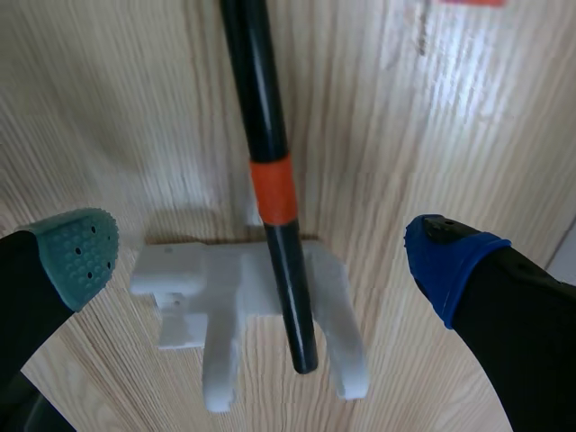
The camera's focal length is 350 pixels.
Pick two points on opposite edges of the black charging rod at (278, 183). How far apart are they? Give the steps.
True span ~ 1.2 cm
Edge pixels: (254, 188), (293, 181)
Span in pixels = sqrt((293 - 254)**2 + (188 - 181)**2) = 40 px
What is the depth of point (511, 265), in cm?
7.4
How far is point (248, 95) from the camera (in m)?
0.092
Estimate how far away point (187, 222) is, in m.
0.143
